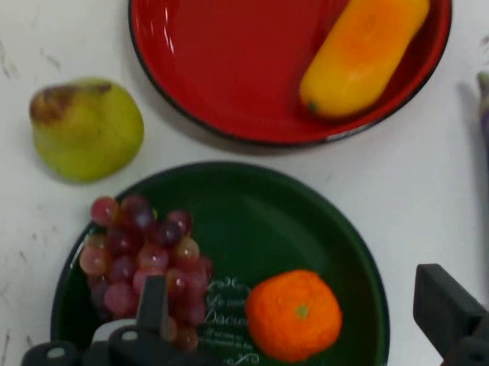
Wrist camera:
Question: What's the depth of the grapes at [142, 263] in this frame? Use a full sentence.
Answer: The distance from the camera to the grapes at [142, 263] is 35.6 centimetres.

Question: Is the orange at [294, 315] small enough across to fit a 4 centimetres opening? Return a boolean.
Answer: false

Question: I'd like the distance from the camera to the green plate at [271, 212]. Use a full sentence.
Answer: From the viewpoint of this photo, the green plate at [271, 212] is 40.9 centimetres away.

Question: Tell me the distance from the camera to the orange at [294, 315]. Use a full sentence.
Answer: The z-distance from the camera to the orange at [294, 315] is 34.8 centimetres.

